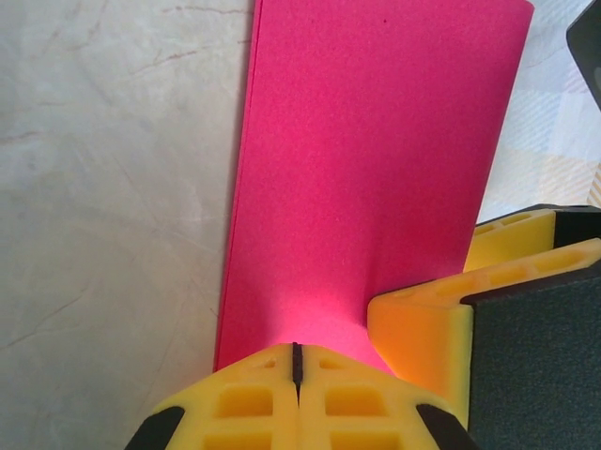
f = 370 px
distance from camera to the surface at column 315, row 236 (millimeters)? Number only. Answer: 93
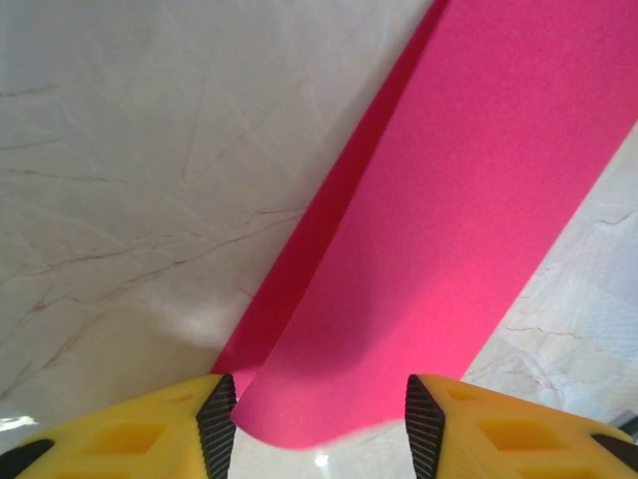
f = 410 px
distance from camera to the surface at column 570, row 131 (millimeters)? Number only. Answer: 115
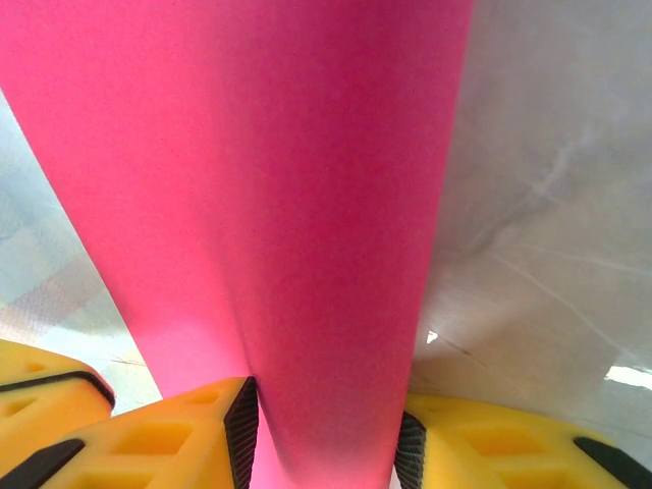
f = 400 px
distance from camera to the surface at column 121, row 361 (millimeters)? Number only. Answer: 121
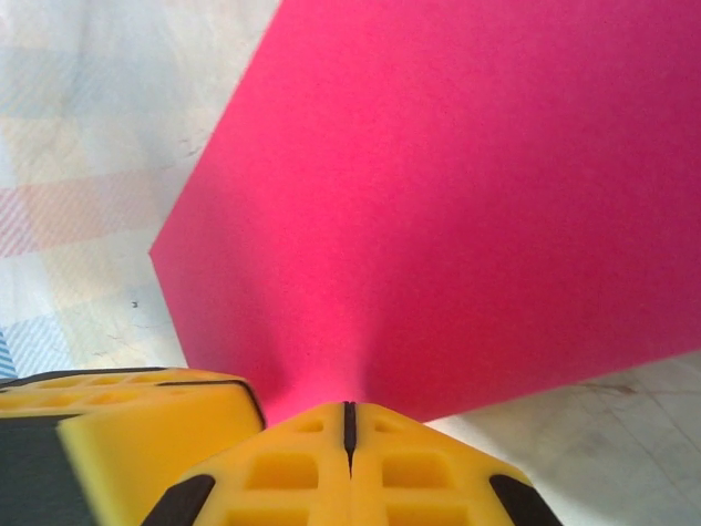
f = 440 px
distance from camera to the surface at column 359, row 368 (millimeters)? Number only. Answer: 107
